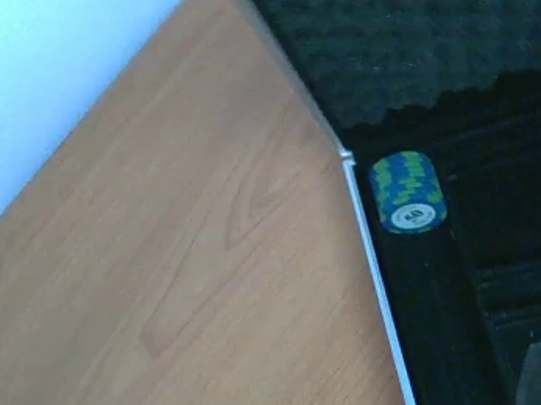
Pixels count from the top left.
Where along the depth axis is the surface at (318, 106), counting from the camera (mm)? Digits only.

319

Out of the surface at (78, 312) and the surface at (404, 83), which one is the farther away?

surface at (78, 312)

Is it the case that the surface at (379, 268) is closer to the camera than the surface at (314, 92)?

No

Find the distance between the surface at (382, 248) and the camera. In mm, please. Digits only.

379

For this image, determine the depth of the surface at (339, 136). In mm, please. Digits only.

369

Give the 3D distance separating the surface at (404, 83) and the surface at (318, 106). In mm, please. Digits only.

53

